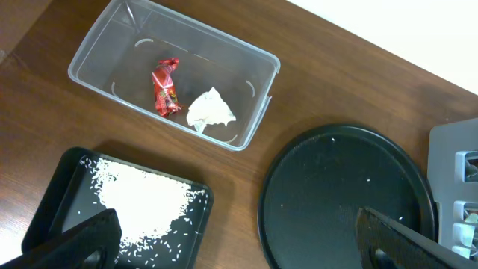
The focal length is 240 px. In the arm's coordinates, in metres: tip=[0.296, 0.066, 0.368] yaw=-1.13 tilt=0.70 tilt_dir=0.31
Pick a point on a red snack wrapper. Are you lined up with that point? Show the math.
Red snack wrapper: pixel (168, 105)
Spot straight below the gripper: (216, 198)
Gap right in the picture ~ -0.097 m
Gap up in the picture ~ 0.170 m
Picture right, in the arm's axes = (cos(yaw), sin(yaw)) = (cos(-1.13), sin(-1.13)) = (0.427, -0.904)
Picture up, in the arm's axes = (-sin(yaw), cos(yaw)) = (0.904, 0.427)
Move = gap right * picture right + gap up * picture up = -0.097 * (0.427, -0.904) + 0.170 * (0.904, 0.427) = (0.112, 0.160) m
Target = tip + move = (0.296, 0.066) + (0.112, 0.160) = (0.408, 0.226) m
Length of the move = sqrt(0.112**2 + 0.160**2) = 0.195 m
Lined up (within 0.02 m)? 0.195 >= 0.02, so no
